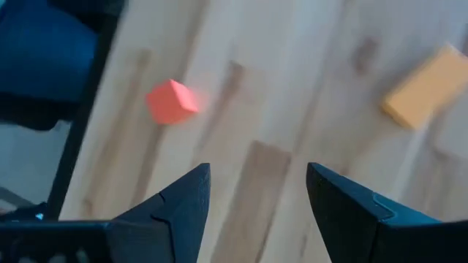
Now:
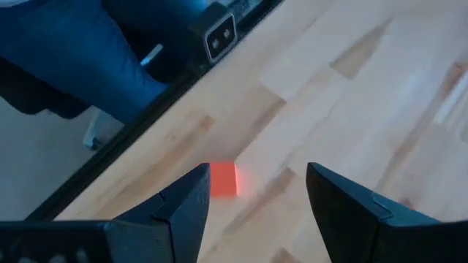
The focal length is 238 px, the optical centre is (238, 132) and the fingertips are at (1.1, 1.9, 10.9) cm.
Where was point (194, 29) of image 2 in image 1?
out of view
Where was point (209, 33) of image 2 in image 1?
out of view
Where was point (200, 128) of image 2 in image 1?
[142, 65]
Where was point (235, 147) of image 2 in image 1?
[178, 65]
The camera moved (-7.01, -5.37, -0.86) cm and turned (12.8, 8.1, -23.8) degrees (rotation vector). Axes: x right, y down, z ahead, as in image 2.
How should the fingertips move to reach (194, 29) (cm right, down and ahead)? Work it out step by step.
Match in image 1: out of view, so can't triangulate
Estimated depth ≈ 23.3 cm
Right of the camera = (x - centre x) · depth / focal length = (194 - 238) · 23.3 / 238 = -4.3 cm
Down from the camera = (y - centre y) · depth / focal length = (29 - 132) · 23.3 / 238 = -10.1 cm
From the fingertips = (right, down, depth) - fingertips = (-4.3, -10.1, 23.3) - (1.1, 1.9, 10.9) = (-5.4, -12.0, 12.4) cm
Would closing now pinch that exact spot? no
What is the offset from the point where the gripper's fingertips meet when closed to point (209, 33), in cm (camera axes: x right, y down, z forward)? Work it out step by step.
Match in image 1: out of view, so can't triangulate
Estimated depth ≈ 23.3 cm
Right of the camera = (x - centre x) · depth / focal length = (209 - 238) · 23.3 / 238 = -2.8 cm
Down from the camera = (y - centre y) · depth / focal length = (33 - 132) · 23.3 / 238 = -9.7 cm
From the fingertips = (right, down, depth) - fingertips = (-2.8, -9.7, 23.3) - (1.1, 1.9, 10.9) = (-3.9, -11.6, 12.4) cm
Would closing now pinch that exact spot? no
